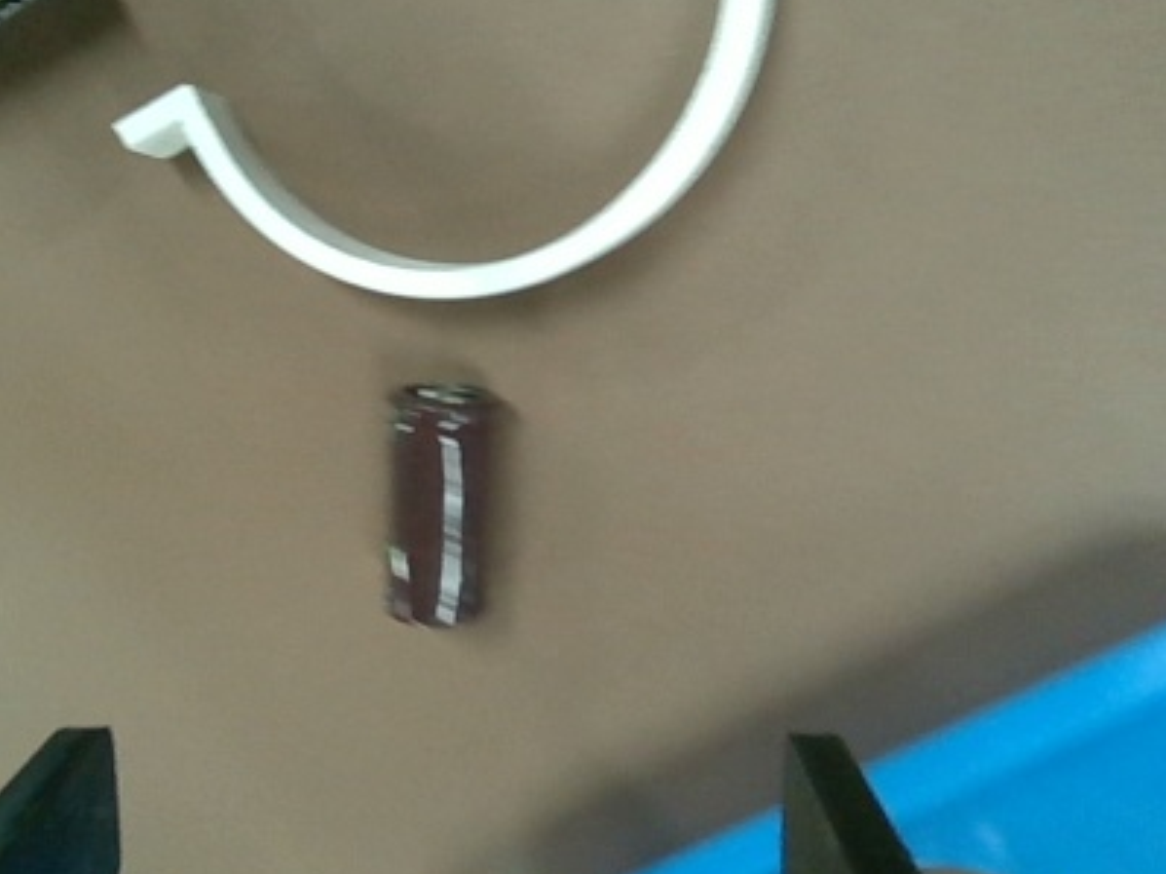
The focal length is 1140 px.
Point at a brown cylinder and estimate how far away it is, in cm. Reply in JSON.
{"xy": [445, 504], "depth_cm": 30.1}
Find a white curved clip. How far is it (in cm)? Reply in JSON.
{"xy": [635, 209], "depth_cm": 27.4}
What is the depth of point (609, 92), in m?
0.296
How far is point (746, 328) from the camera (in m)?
0.296
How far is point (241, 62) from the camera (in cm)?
32.2
